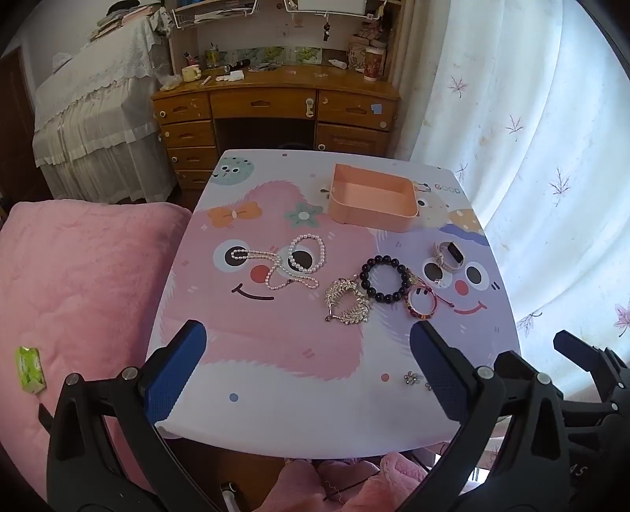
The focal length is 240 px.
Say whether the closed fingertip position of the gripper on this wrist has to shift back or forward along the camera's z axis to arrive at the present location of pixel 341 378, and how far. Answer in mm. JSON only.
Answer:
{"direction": "forward", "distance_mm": 172}

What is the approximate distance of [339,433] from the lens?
254 mm

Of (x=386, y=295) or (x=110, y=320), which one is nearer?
(x=386, y=295)

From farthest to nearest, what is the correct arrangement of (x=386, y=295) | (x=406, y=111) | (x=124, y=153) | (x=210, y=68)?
1. (x=210, y=68)
2. (x=124, y=153)
3. (x=406, y=111)
4. (x=386, y=295)

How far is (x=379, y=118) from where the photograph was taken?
924 millimetres

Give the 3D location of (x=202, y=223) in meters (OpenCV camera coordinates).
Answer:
(-0.218, -0.047, 0.457)

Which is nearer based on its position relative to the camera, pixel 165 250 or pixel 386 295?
pixel 386 295

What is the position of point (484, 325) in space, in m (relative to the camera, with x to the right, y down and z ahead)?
(0.324, 0.146, 0.345)

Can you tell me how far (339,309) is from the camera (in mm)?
366

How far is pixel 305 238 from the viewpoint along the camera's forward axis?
445 millimetres

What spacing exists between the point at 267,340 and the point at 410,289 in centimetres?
25.0

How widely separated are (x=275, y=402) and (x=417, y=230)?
41.5 cm

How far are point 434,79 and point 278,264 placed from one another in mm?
681

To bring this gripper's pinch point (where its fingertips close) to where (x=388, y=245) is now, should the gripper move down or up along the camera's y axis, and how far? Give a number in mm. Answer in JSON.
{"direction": "up", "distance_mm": 38}

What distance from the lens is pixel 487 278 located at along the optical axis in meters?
0.405

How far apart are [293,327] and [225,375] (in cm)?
12.6

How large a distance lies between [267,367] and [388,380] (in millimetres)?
176

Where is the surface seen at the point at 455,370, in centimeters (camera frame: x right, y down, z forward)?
(5.2, 4.4, 6.7)

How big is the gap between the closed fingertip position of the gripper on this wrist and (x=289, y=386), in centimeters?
22.8

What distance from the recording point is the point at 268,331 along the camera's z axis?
340mm

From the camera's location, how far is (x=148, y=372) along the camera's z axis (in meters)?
0.064

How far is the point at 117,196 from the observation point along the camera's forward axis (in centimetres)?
127.7

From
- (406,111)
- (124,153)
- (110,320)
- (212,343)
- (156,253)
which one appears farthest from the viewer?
(124,153)

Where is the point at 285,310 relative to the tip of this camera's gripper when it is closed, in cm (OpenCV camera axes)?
(-3.6, 6.3, 23.0)

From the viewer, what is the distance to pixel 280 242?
1.439 feet

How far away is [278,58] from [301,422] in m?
1.659

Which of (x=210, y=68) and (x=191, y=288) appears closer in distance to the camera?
(x=191, y=288)
